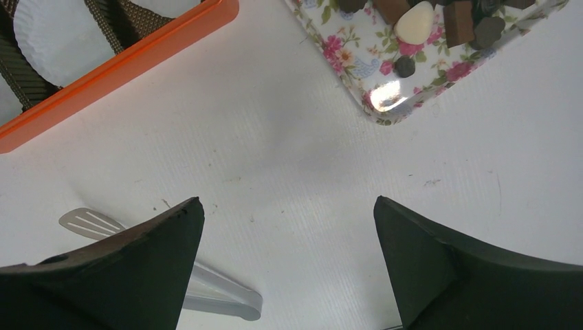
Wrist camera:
(1) What is the range offset of the surface at (162,45) behind the surface at (555,306)? (Unit: millimeters)
Solution: About 203 mm further away.
(2) If you measured straight from the chocolate at (414,20) to the floral tray at (385,75) with a ruler, what would you get? (Unit: millimeters)
Solution: Approximately 52 mm.
(3) Camera-to-chocolate at (414,20) range? (Unit: millimeters)
Solution: 256 mm or so.
(4) Depth reading at the surface at (553,31)? (Unit: millimeters)
Solution: 272 mm, roughly.
(5) The floral tray at (385,75) closer than the surface at (437,255)?
Solution: No
(6) Is it the surface at (517,128) or the surface at (275,311) that's farther from the camera?
Solution: The surface at (275,311) is the more distant one.
(7) Checking: how far is the surface at (275,311) from the surface at (243,266)? (Unit: millimeters)
Solution: It comes to 72 mm.
